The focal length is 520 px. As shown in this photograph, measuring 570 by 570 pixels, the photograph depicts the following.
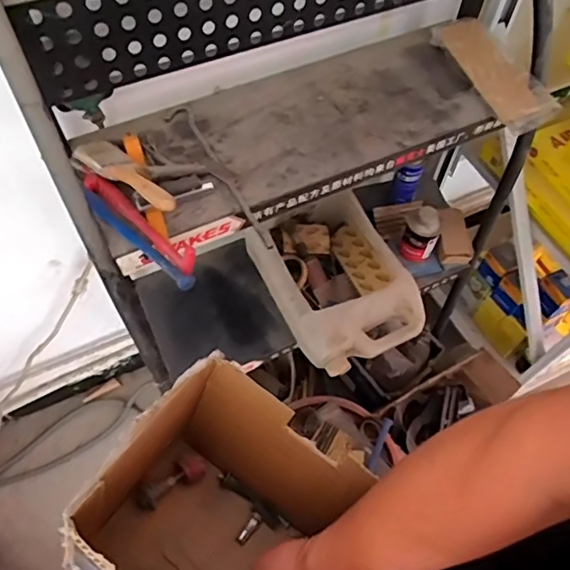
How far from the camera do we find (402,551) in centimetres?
38.5

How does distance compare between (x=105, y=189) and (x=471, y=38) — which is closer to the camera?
(x=105, y=189)

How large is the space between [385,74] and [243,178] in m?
0.297

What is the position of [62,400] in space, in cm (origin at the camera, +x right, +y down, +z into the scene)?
(-58.3, 30.2, 136.6)

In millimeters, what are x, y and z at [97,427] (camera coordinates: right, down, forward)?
(-503, 383, 1404)

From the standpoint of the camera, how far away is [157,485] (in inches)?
22.25

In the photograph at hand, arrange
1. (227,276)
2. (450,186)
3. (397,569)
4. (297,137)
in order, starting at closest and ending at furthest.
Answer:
(397,569), (297,137), (227,276), (450,186)

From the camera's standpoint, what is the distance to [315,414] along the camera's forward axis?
3.284ft

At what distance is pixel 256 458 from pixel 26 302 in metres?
0.730

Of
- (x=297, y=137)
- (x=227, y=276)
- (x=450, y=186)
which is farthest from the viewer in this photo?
(x=450, y=186)

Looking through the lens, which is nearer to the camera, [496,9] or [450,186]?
[496,9]

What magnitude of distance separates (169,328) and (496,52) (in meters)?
0.704

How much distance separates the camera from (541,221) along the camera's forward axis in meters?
1.008

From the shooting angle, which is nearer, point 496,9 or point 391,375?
point 496,9

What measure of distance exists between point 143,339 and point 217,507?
0.877ft

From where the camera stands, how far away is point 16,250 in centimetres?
94.7

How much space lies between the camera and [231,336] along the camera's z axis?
97.3 centimetres

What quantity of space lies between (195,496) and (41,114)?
0.439m

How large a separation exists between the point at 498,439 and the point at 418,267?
0.708 meters

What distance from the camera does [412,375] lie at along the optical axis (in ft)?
4.103

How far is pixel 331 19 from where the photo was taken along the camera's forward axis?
0.713 m

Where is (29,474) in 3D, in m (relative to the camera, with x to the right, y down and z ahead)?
(-0.659, 0.487, 1.347)

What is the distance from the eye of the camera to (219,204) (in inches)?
25.84
